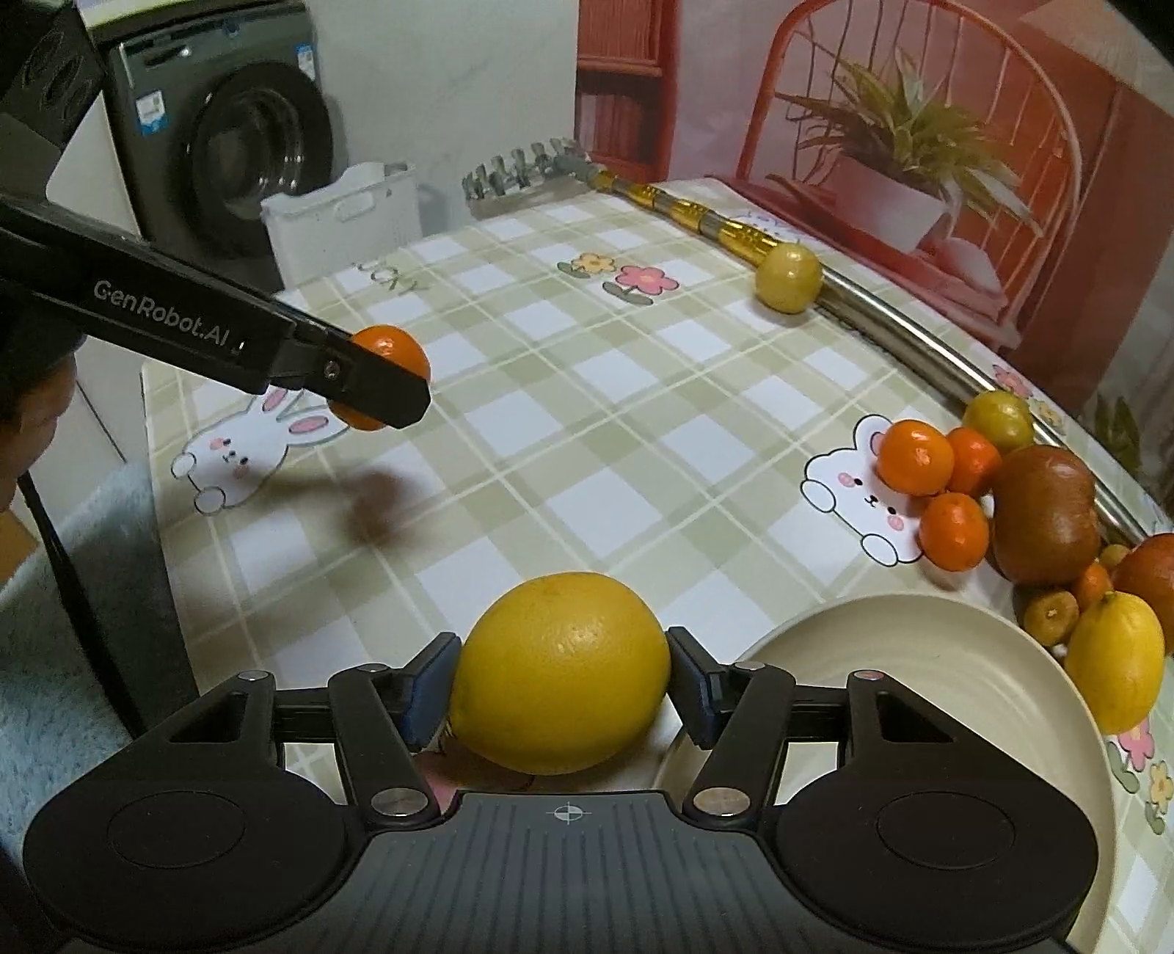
**In this picture, how far from the camera is the cream plate at x=916, y=660 (meters)?**
0.177 m

**The lemon at x=560, y=671 width (meters)?**
0.050 m

